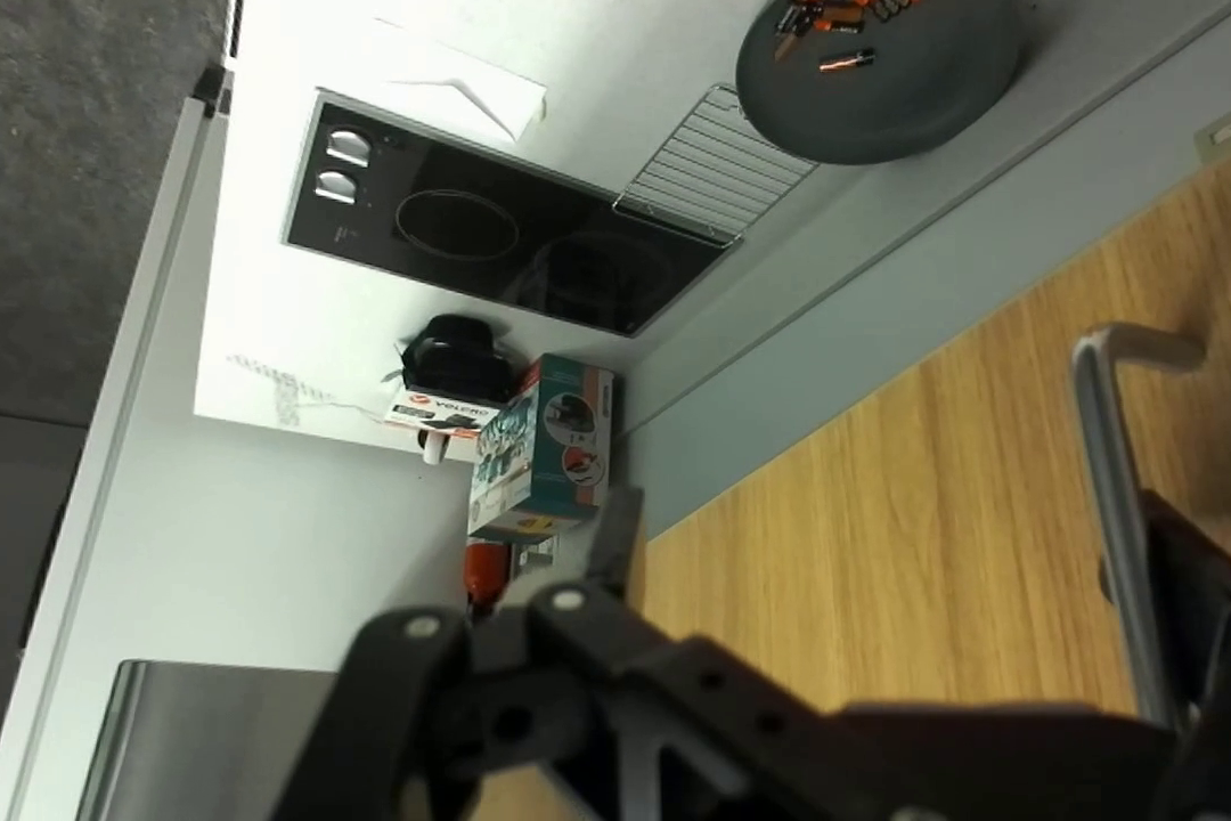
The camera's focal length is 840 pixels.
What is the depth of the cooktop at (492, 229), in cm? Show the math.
Actual size ≈ 48.9 cm
Endpoints: (303, 166), (682, 292)
Apparent size = √((682 − 303)² + (292 − 166)²) = 399 px
Depth = focal length × actual size / apparent size = 840 × 48.9 / 399 = 102.9 cm
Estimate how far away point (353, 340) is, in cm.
130.3
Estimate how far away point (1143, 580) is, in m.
0.140
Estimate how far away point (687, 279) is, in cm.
113.9
